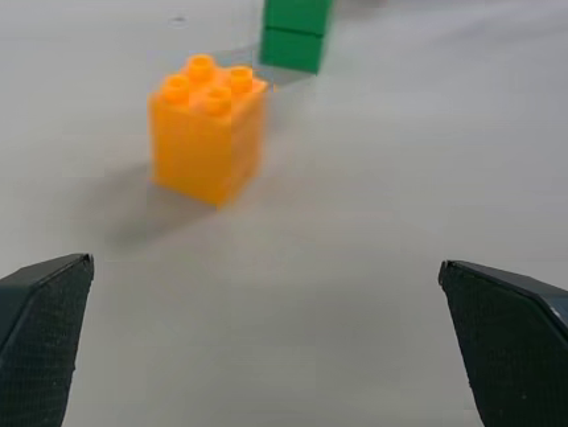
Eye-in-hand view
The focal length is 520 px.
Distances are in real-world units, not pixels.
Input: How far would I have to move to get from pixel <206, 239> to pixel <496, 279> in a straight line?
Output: 111 mm
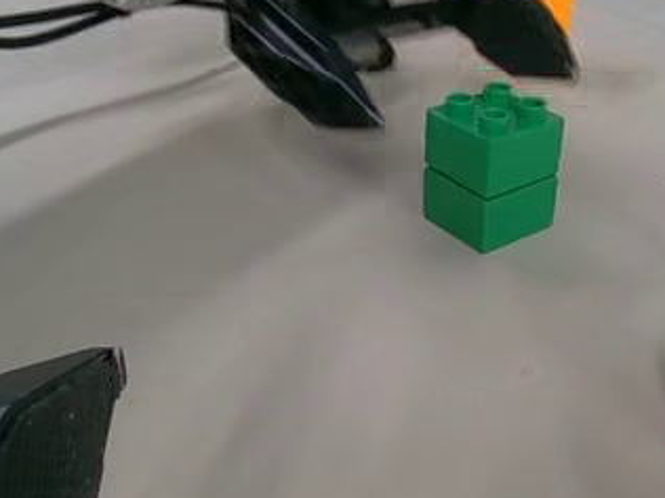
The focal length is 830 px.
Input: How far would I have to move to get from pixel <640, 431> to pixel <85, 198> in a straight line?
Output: 215 mm
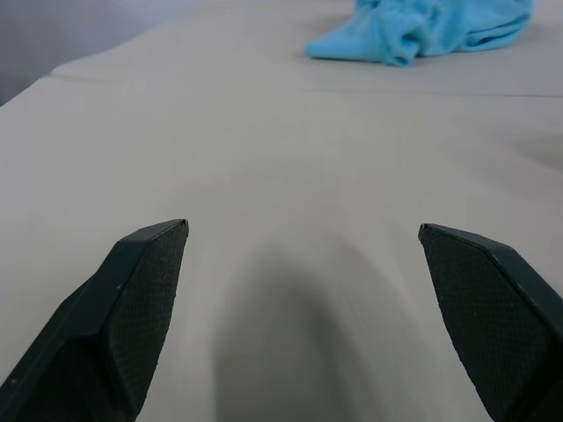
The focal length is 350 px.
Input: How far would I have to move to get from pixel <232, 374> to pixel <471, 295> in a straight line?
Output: 69 mm
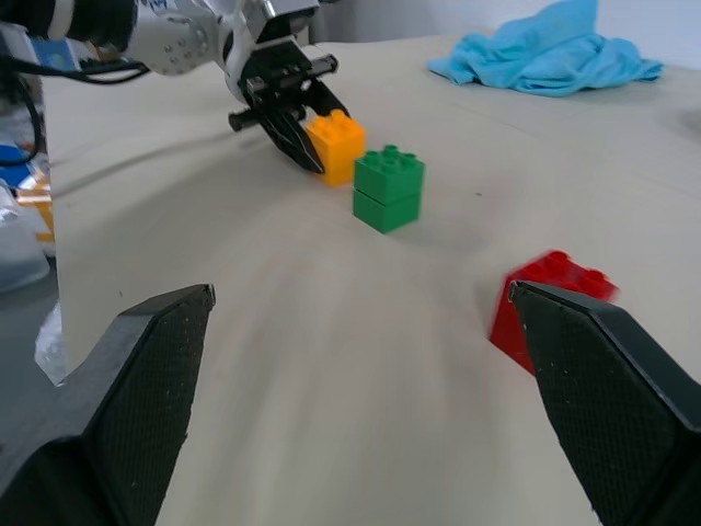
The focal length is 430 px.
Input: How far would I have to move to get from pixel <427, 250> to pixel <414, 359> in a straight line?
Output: 86 mm
